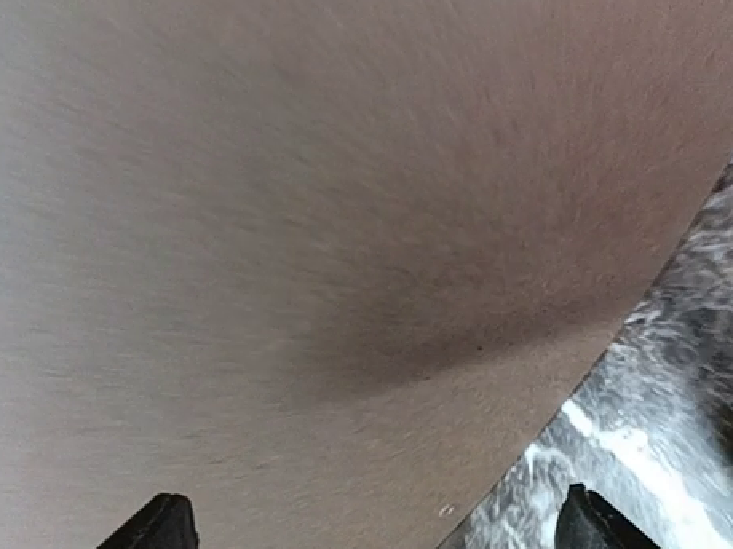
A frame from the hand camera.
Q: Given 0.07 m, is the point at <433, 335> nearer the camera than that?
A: No.
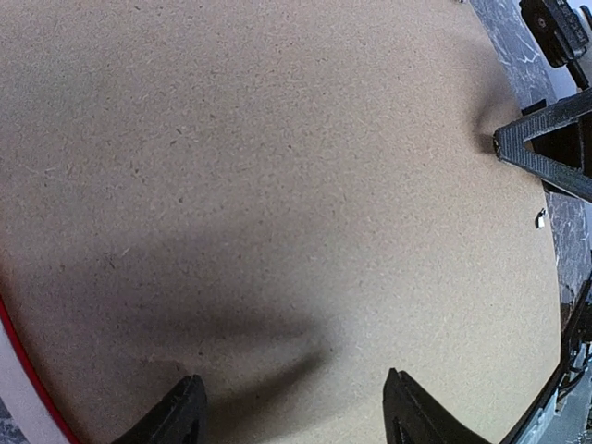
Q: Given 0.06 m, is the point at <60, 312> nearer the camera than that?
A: No.
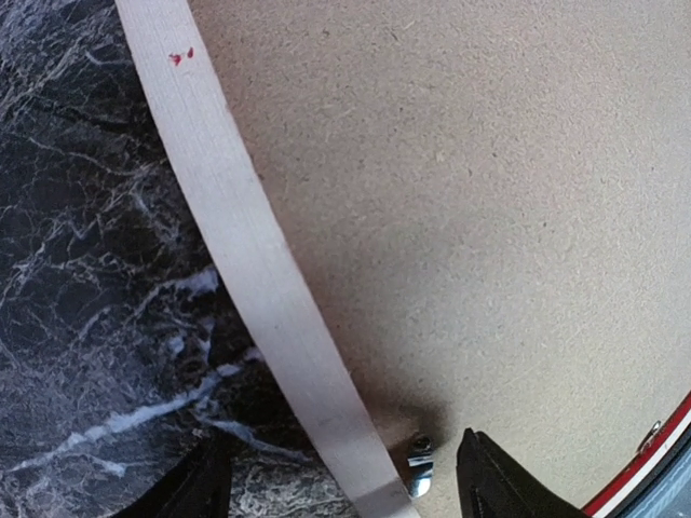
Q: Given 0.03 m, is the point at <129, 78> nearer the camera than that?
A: No.
